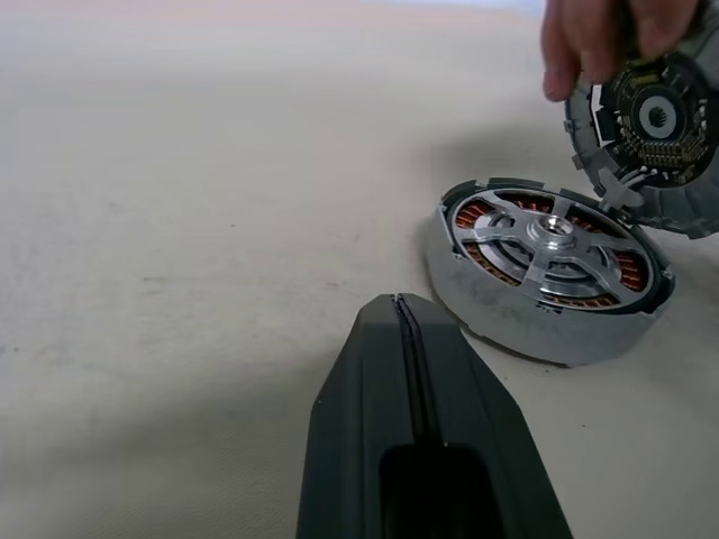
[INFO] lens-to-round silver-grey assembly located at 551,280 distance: 16.1 cm
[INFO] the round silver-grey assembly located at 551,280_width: 8.9 cm
